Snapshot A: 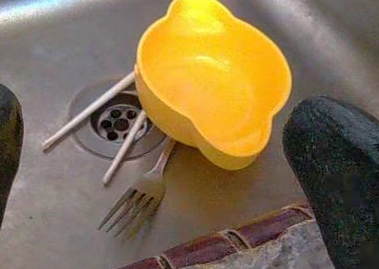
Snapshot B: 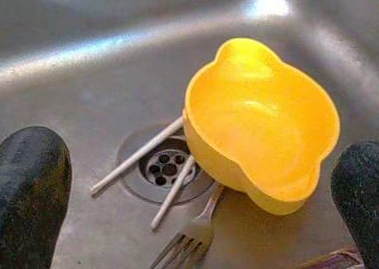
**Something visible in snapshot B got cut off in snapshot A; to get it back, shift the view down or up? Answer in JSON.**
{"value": "up"}

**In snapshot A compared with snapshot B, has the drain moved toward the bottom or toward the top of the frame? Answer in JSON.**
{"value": "toward the top"}

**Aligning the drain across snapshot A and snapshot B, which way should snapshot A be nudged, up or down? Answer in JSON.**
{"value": "down"}

